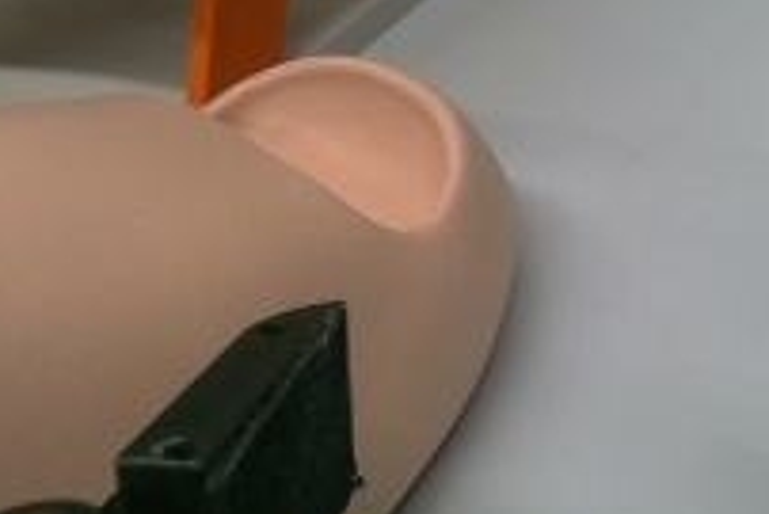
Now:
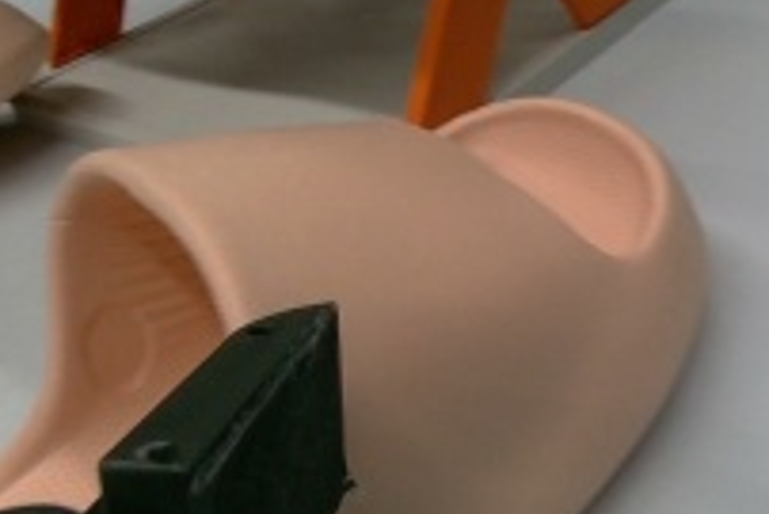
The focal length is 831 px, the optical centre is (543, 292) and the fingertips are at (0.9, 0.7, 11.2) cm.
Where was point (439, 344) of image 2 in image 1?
[173, 355]
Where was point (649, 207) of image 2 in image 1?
[443, 172]
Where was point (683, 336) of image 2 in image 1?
[491, 309]
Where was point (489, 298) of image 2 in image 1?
[237, 295]
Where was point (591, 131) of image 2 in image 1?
[383, 91]
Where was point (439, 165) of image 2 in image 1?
[184, 147]
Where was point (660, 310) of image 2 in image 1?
[459, 285]
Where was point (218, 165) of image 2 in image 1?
out of view
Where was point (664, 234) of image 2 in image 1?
[460, 200]
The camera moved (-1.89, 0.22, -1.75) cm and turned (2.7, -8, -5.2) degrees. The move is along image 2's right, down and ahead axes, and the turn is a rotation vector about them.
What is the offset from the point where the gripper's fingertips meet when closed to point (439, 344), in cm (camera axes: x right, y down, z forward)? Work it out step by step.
Same point in image 1: (173, 355)
Lens distortion: small
Without the rotation = (173, 355) rotated by (-2.7, 8, 5.2) degrees = (298, 363)
Shift in x = 298 − 439 = -141 px
Pixels from centre = 298 − 543 = -245 px
Depth = (focal length × move right − pixels from centre × move ahead) / shift = (831 × (-1.89) − (-245) × (-1.75)) / (-141) = (-1570.59 − 428.75) / (-141) = -1999.34 / (-141) = 14.2 cm
Right of the camera = (x − centre x) × depth / focal length = (439 − 543) × 14.2 / 831 = -1.8 cm
Down from the camera = (y − centre y) × depth / focal length = (344 − 292) × 14.2 / 831 = 0.9 cm
From the fingertips = (right, down, depth) − fingertips = (-1.8, 0.9, 14.2) − (0.9, 0.7, 11.2) = (-2.7, 0.2, 3.0) cm
Between the fingers? no
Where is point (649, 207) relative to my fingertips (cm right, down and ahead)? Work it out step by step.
Same point in image 1: (443, 172)
Lens distortion: small
Without the rotation = (443, 172) rotated by (-2.7, 8, 5.2) degrees = (569, 209)
Shift in x = 569 − 649 = -80 px
Pixels from centre = 569 − 543 = 26 px
Depth = (focal length × move right − pixels from centre × move ahead) / shift = (831 × (-1.89) − 26 × (-1.75)) / (-80) = (-1570.59 − (-45.5)) / (-80) = -1525.09 / (-80) = 19.1 cm
Right of the camera = (x − centre x) × depth / focal length = (649 − 543) × 19.1 / 831 = 2.4 cm
Down from the camera = (y − centre y) × depth / focal length = (207 − 292) × 19.1 / 831 = -2.0 cm
From the fingertips = (right, down, depth) − fingertips = (2.4, -2.0, 19.1) − (0.9, 0.7, 11.2) = (1.5, -2.7, 7.9) cm
Between the fingers? no
